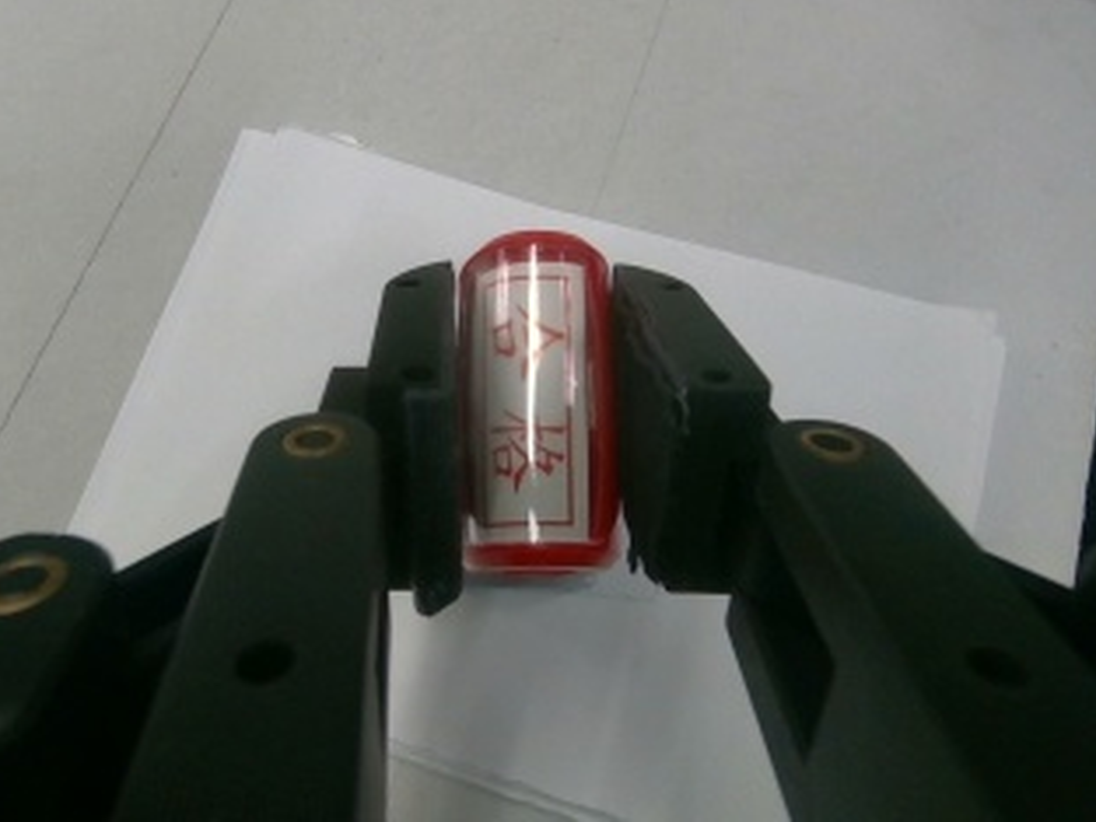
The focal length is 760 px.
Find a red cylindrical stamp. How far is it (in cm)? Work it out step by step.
Pixel: (533, 281)
Edge pixels: (530, 232), (544, 571)
Apparent span = √((544 − 530)² + (571 − 232)²) = 339 px
Physical span ≈ 4.7 cm
Depth = focal length × physical span ÷ apparent span = 760 × 4.7 ÷ 339 = 10.5 cm
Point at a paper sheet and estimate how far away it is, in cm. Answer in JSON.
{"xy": [569, 697], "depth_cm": 13.1}
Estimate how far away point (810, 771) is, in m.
0.07
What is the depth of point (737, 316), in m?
0.15
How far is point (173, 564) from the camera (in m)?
0.07
